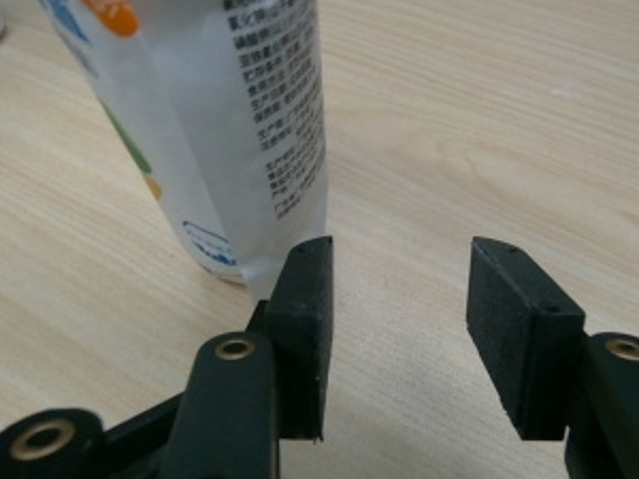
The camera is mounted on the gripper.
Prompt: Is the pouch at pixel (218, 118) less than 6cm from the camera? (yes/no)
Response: No

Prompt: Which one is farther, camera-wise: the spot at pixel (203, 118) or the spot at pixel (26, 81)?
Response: The spot at pixel (26, 81)

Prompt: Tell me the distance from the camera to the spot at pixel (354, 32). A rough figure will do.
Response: 26cm

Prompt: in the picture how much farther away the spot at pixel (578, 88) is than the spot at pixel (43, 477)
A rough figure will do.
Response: 18cm

